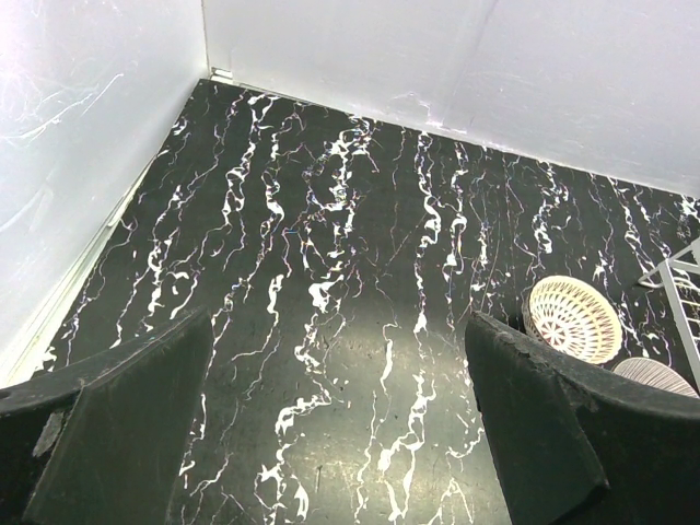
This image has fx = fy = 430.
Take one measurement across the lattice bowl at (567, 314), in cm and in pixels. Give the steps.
Physical span ≈ 11.1 cm
Edges: (529, 293), (620, 343)
Span in the image = √((620 - 529)² + (343 - 293)²) = 104 px
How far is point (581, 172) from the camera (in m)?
0.721
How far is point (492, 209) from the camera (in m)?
0.635
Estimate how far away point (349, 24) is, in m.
0.613
